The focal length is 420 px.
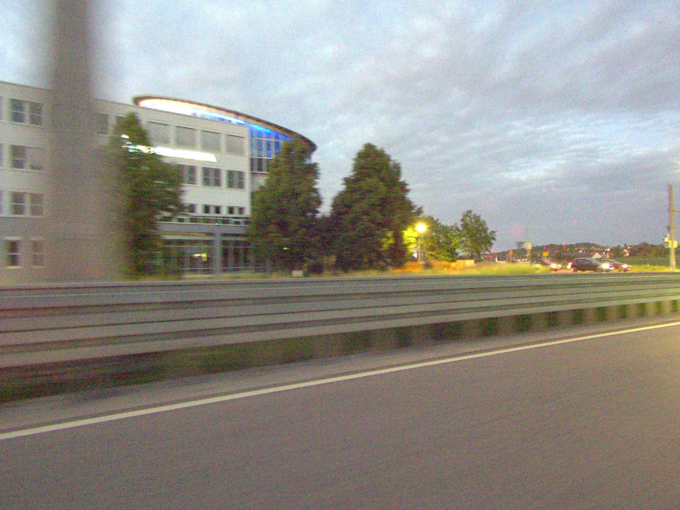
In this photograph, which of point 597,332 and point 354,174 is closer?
point 597,332

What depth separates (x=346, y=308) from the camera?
5.87 m

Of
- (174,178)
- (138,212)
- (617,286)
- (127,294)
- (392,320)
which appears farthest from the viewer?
(174,178)

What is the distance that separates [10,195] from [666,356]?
41.9m

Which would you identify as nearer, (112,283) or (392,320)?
(112,283)

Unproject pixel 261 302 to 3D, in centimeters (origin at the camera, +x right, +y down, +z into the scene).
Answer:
(-98, 57, 524)

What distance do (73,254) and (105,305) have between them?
110cm

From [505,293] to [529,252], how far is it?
3616cm

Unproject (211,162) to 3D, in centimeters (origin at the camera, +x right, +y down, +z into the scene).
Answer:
(-1330, -912, 4302)

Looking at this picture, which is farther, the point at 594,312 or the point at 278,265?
the point at 278,265

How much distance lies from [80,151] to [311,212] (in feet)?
99.0

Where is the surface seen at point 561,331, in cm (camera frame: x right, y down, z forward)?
(451, 150, 866)

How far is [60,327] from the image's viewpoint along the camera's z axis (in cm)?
405

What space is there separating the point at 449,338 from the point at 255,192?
41383mm

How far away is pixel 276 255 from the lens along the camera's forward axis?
35.8 metres

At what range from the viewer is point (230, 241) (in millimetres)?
41190

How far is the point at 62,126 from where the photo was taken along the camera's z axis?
490 cm

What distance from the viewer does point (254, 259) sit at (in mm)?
40940

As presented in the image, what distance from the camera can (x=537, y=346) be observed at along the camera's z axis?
23.2 ft

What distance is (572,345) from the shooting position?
23.7ft

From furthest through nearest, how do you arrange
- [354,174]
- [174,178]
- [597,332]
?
[354,174] > [174,178] > [597,332]

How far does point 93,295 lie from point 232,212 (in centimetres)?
4447

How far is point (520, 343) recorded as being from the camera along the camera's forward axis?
292 inches
